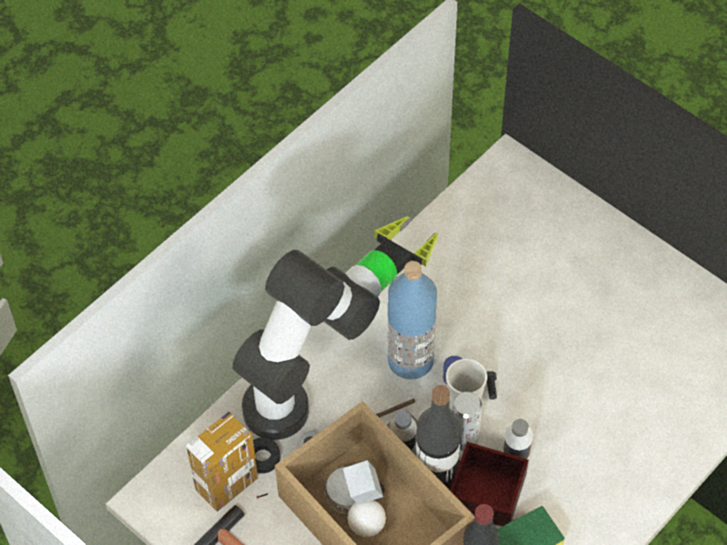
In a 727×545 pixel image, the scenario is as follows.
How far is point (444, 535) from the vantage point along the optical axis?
9.615 ft

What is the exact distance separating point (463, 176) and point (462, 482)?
2.270ft

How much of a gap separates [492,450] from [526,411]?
0.15 m

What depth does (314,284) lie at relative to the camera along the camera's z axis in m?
2.94

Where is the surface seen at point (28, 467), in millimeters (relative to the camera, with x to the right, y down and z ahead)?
(-794, 462, 4090)

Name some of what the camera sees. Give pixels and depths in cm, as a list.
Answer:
- can (468, 416): 304.4 cm
- block (363, 482): 296.1 cm

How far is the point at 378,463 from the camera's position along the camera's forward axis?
313.8cm

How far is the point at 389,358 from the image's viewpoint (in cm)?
322.7

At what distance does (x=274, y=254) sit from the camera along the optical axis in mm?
3429

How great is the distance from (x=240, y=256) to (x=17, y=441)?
109.5 centimetres

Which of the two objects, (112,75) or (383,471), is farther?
(112,75)

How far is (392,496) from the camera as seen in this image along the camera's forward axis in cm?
310.1

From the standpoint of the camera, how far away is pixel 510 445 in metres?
3.08

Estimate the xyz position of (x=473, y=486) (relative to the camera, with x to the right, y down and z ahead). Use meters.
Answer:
(0.198, 0.386, 3.110)

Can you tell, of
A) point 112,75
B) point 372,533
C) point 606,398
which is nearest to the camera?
point 372,533

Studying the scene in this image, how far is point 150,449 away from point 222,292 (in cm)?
39.3

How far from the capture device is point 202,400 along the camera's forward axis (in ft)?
11.68

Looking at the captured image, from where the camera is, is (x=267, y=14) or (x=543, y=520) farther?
(x=267, y=14)
